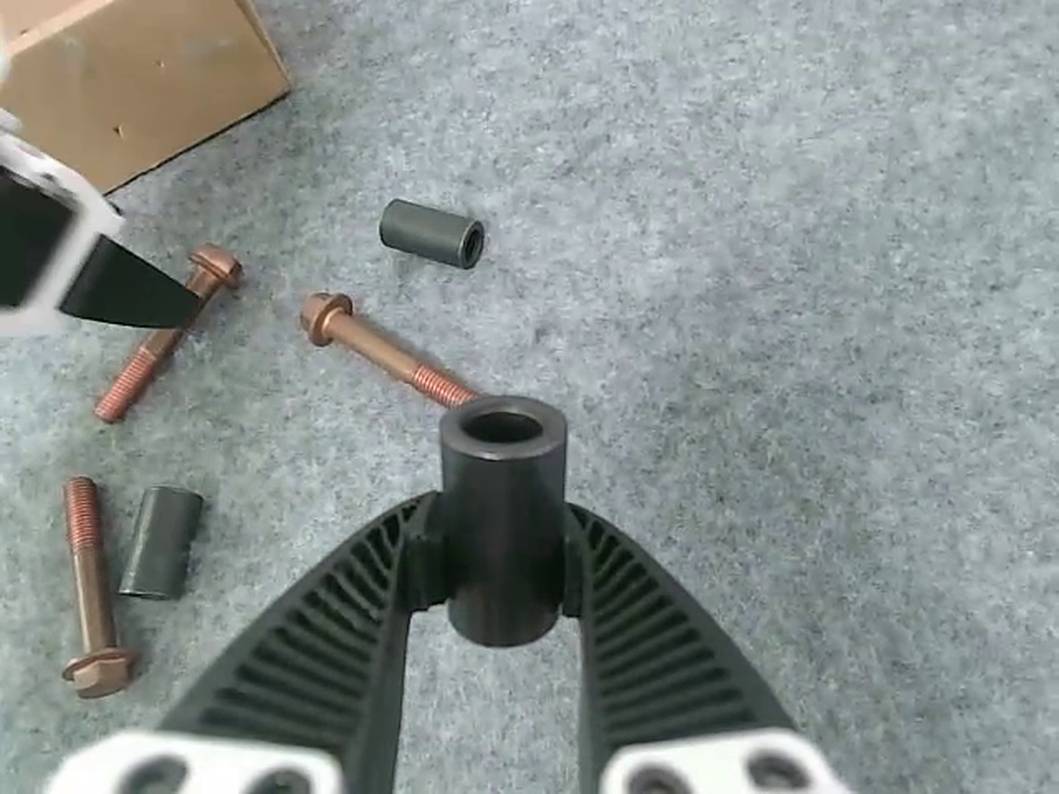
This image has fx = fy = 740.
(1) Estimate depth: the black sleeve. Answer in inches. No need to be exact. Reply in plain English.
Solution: I'd estimate 4 inches.
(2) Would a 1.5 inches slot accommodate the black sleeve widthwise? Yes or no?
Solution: Yes
